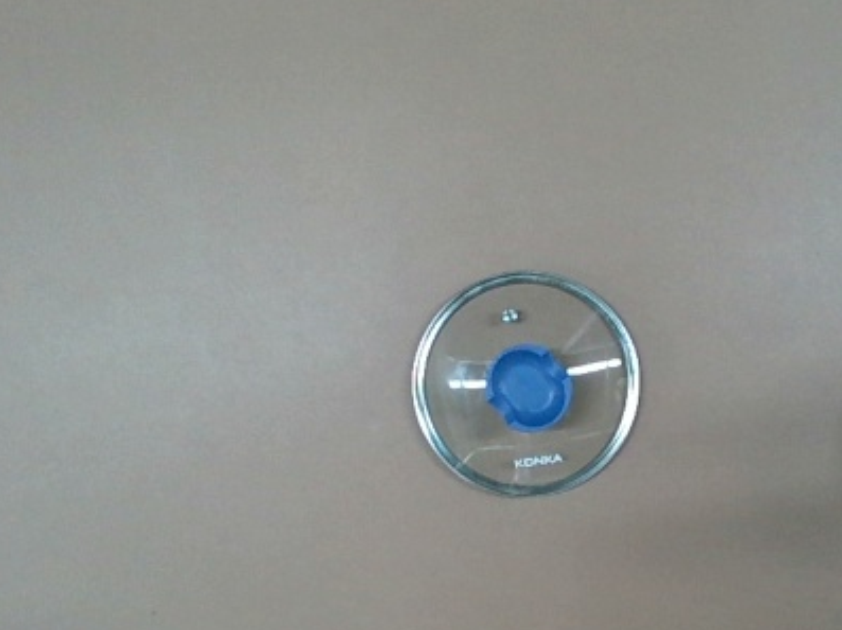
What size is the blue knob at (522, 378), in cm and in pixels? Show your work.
Actual span ≈ 6.2 cm
Edges: (501, 353), (557, 422)
Span in pixels = √((557 − 501)² + (422 − 353)²) = 89 px
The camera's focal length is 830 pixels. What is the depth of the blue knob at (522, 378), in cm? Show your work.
Depth = focal length × actual span / span in pixels = 830 × 6.2 / 89 = 57.8 cm
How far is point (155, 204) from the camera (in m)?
0.612
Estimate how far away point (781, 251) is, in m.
0.631
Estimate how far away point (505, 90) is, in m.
0.614
